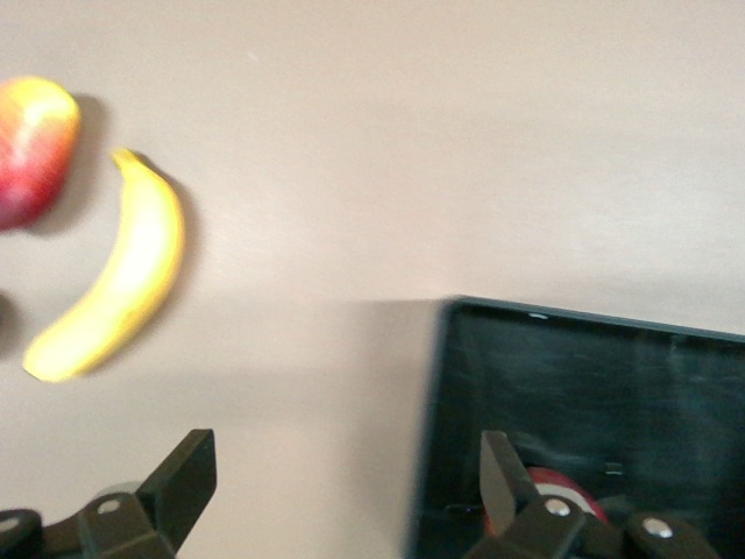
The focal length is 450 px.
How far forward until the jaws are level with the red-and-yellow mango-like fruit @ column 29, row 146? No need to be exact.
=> 6 in
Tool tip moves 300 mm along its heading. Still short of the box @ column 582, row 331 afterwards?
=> nope
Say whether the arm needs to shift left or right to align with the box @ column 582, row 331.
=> right
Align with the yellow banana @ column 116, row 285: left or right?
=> left
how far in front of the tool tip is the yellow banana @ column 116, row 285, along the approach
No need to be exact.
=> 6 in
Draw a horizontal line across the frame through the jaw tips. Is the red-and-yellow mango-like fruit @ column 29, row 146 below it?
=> nope
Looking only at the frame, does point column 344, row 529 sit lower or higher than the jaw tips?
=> lower
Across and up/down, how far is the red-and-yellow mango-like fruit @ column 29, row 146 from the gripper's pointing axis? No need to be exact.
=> 9 in to the left, then 6 in up
